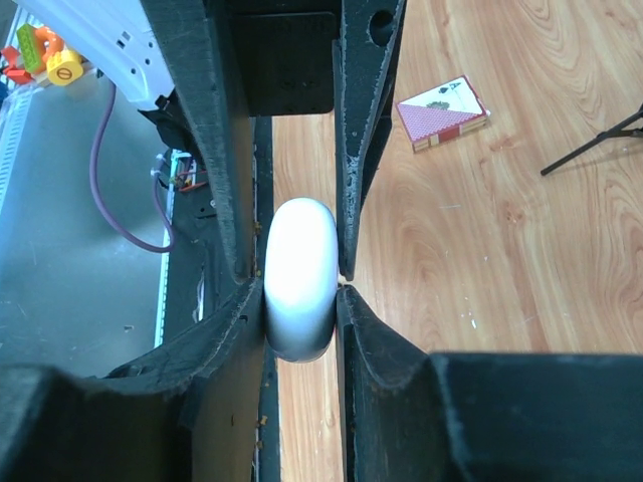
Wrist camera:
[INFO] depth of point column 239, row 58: 0.16 meters
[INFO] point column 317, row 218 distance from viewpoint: 0.13 meters
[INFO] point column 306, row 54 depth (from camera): 0.16 meters
